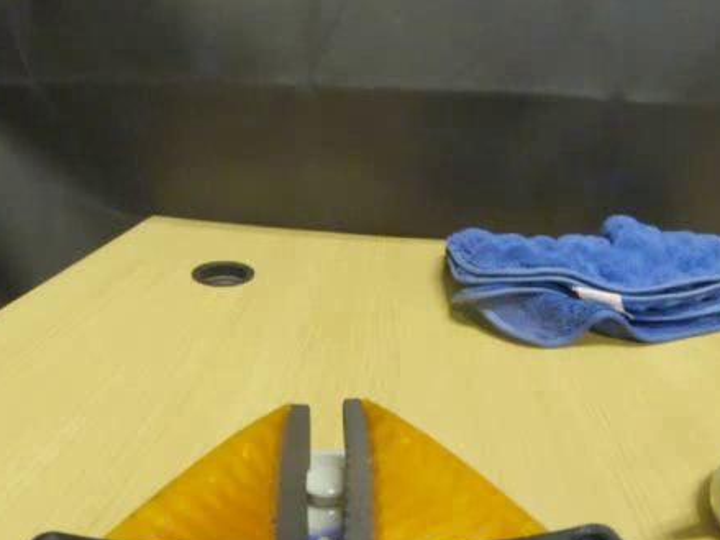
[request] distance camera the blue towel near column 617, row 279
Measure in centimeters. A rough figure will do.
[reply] 42 cm
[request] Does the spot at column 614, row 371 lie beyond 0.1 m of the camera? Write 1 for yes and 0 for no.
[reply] 1
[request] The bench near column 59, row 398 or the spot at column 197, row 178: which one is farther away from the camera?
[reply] The spot at column 197, row 178
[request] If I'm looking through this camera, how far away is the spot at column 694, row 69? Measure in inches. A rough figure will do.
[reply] 18 in
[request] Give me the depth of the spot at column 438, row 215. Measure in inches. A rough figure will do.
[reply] 23 in
